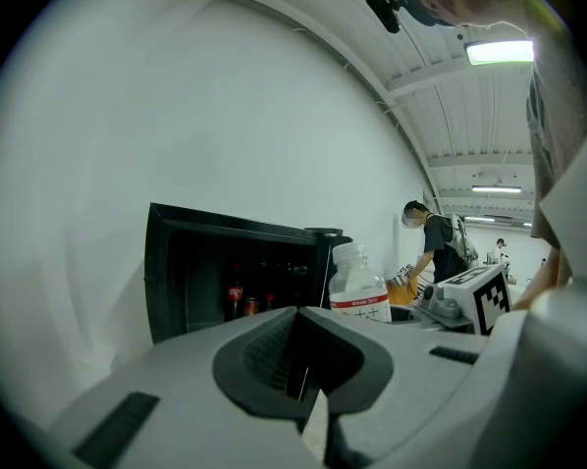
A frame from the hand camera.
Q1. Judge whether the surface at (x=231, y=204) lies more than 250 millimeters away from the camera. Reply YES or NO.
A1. YES

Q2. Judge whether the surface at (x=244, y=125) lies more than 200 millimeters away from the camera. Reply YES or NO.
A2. YES

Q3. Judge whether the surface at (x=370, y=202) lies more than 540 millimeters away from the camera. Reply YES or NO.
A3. YES

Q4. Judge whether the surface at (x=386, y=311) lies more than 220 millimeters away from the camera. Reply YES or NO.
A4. NO

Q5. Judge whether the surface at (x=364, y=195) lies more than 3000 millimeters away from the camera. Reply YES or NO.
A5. NO

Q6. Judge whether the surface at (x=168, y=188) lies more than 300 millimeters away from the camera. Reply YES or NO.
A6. YES

